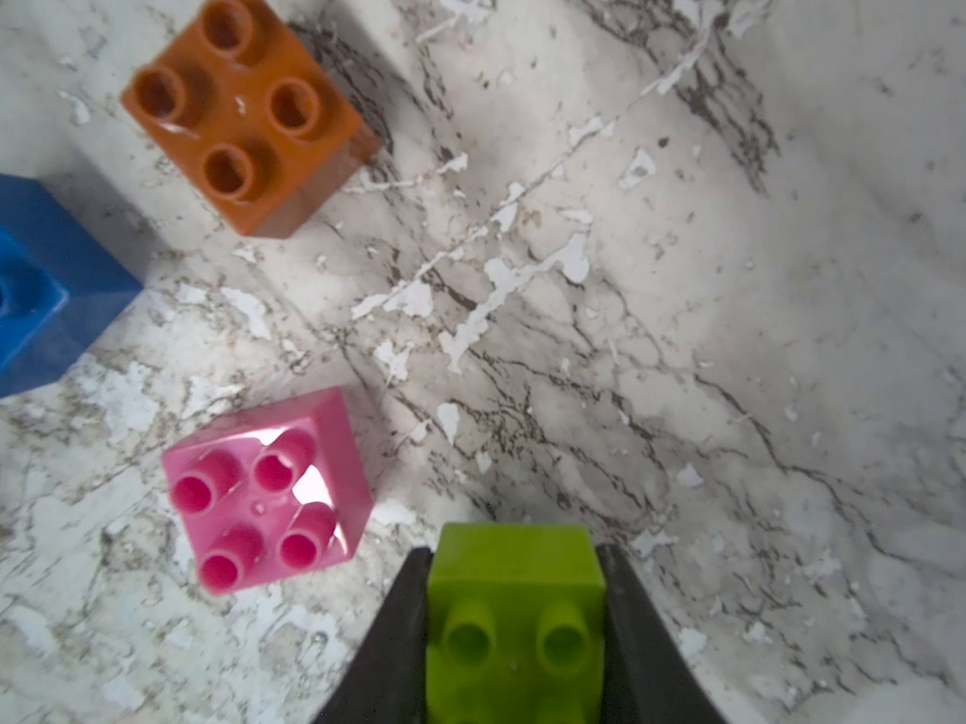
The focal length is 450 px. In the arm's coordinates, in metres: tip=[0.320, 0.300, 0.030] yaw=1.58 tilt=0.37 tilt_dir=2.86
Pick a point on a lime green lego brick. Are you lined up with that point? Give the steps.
Lime green lego brick: pixel (514, 589)
Spot straight below the gripper: (506, 578)
Offset right in the image ~ 0.000 m
Offset up in the image ~ 0.011 m (measured parallel to the ground, though from here the point appears below the landing spot)
Image right, in the arm's axes = (cos(yaw), sin(yaw)) = (cos(1.58), sin(1.58)) = (-0.009, 1.000)
Image up, in the arm's axes = (-sin(yaw), cos(yaw)) = (-1.000, -0.009)
Move = offset right * image right + offset up * image up = 0.000 * (-0.009, 1.000) + 0.011 * (-1.000, -0.009) = (-0.011, 0.000) m
Goal = tip + move = (0.320, 0.300) + (-0.011, 0.000) = (0.309, 0.300) m
Distance to move = sqrt((-0.011)**2 + 0.000**2) = 0.011 m
Lined up (within 0.02 m)? 0.011 < 0.02, so yes
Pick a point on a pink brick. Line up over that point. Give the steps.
Pink brick: pixel (268, 488)
Spot straight below the gripper: (506, 578)
Offset right in the image ~ -0.046 m
Offset up in the image ~ 0.020 m
Image right, in the arm's axes = (cos(yaw), sin(yaw)) = (cos(1.58), sin(1.58)) = (-0.009, 1.000)
Image up, in the arm's axes = (-sin(yaw), cos(yaw)) = (-1.000, -0.009)
Move = offset right * image right + offset up * image up = -0.046 * (-0.009, 1.000) + 0.020 * (-1.000, -0.009) = (-0.020, -0.046) m
Goal = tip + move = (0.320, 0.300) + (-0.020, -0.046) = (0.300, 0.254) m
Distance to move = sqrt((-0.020)**2 + (-0.046)**2) = 0.050 m
Lined up before the move (within 0.02 m)? 0.050 >= 0.02, so no
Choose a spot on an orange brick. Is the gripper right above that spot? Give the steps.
Orange brick: pixel (247, 107)
Spot straight below the gripper: (506, 578)
Offset right in the image ~ -0.048 m
Offset up in the image ~ 0.087 m
Image right, in the arm's axes = (cos(yaw), sin(yaw)) = (cos(1.58), sin(1.58)) = (-0.009, 1.000)
Image up, in the arm's axes = (-sin(yaw), cos(yaw)) = (-1.000, -0.009)
Move = offset right * image right + offset up * image up = -0.048 * (-0.009, 1.000) + 0.087 * (-1.000, -0.009) = (-0.087, -0.049) m
Goal = tip + move = (0.320, 0.300) + (-0.087, -0.049) = (0.233, 0.251) m
Distance to move = sqrt((-0.087)**2 + (-0.049)**2) = 0.100 m
Lined up (within 0.02 m)? 0.100 >= 0.02, so no
